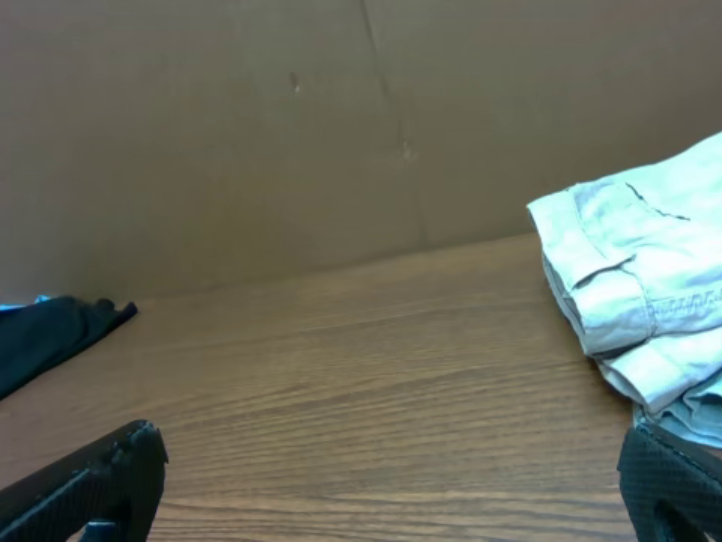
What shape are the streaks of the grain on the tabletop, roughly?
Long, thin, slightly wavy lines
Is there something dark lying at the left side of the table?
Yes, a dark cloth-like item
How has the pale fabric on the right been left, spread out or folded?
Folded
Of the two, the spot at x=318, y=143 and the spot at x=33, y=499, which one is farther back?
spot at x=318, y=143
